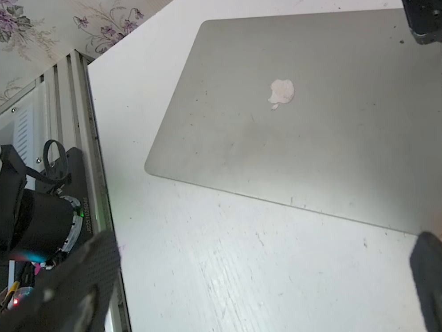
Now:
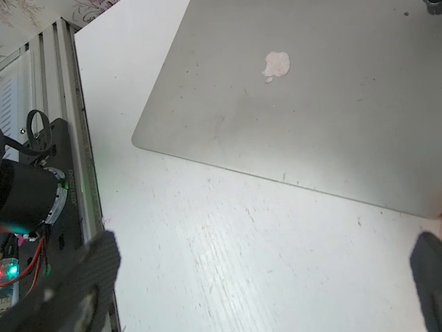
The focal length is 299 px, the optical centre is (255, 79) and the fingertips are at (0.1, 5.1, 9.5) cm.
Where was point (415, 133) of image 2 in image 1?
[414, 156]
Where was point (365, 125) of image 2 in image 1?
[367, 149]
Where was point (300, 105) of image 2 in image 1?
[305, 130]
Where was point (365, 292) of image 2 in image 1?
[372, 313]
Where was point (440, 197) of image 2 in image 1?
[441, 217]
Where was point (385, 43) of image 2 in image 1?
[383, 70]
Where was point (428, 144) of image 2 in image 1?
[427, 166]
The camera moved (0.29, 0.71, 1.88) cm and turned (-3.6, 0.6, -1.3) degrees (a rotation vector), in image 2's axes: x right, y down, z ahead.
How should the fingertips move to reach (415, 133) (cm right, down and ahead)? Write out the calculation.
Match in image 1: (414, 156)
Lens distortion: small
Without the rotation = (414, 156) rotated by (3.6, -0.6, 1.3) degrees = (406, 139)
Shift in x = 406 - 415 = -9 px, too small to triangulate
Depth by eye ≈ 24.9 cm
Right of the camera ≈ 13.3 cm
Down from the camera ≈ 4.2 cm
From the fingertips = (right, down, depth) - fingertips = (13.3, 4.2, 24.9) - (0.1, 5.1, 9.5) = (13.2, -0.9, 15.4) cm
Between the fingers? no
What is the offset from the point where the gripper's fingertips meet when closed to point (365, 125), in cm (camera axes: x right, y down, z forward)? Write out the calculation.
Match in image 1: (367, 149)
Lens distortion: small
Without the rotation = (367, 149) rotated by (3.6, -0.6, 1.3) degrees = (361, 132)
Shift in y = 132 - 125 = 7 px, too small to triangulate
Depth by eye ≈ 26.6 cm
Right of the camera ≈ 9.8 cm
Down from the camera ≈ 3.8 cm
From the fingertips = (right, down, depth) - fingertips = (9.8, 3.8, 26.6) - (0.1, 5.1, 9.5) = (9.7, -1.3, 17.1) cm
Between the fingers? no
